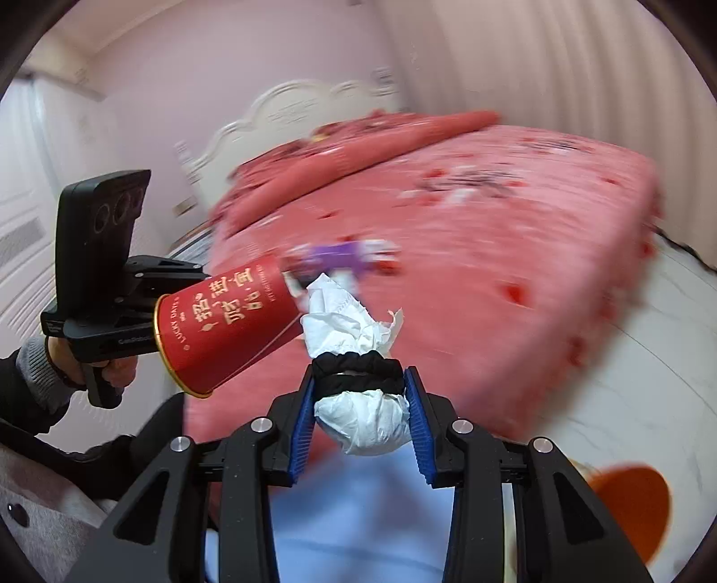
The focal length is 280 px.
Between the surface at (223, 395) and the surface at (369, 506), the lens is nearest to the surface at (369, 506).
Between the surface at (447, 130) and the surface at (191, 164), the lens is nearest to the surface at (447, 130).
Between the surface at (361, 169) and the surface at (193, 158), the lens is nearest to the surface at (361, 169).
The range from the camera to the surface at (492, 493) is five centimetres.
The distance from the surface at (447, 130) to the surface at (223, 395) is one hundred forty-three centimetres.
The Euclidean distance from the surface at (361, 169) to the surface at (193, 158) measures one hundred forty-five centimetres.
